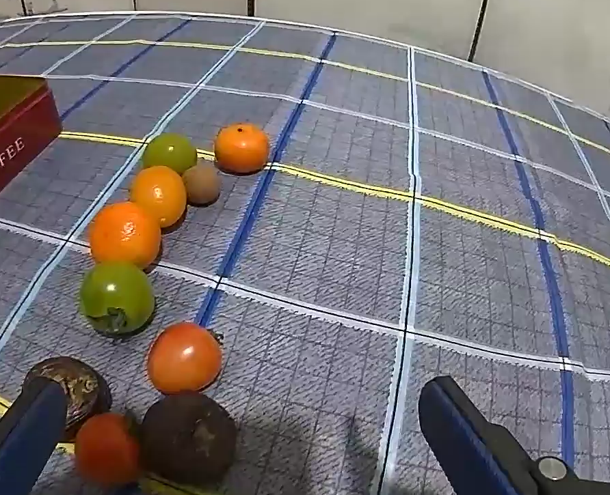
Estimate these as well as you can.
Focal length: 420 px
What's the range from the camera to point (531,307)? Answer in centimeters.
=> 23.7 centimeters
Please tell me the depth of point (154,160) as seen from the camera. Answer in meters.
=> 0.254 meters
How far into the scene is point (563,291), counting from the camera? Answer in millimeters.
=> 248 millimeters
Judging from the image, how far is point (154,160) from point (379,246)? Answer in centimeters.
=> 15.3 centimeters
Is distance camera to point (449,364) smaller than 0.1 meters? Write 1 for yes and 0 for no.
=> 0
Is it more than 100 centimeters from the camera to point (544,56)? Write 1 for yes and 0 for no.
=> 0
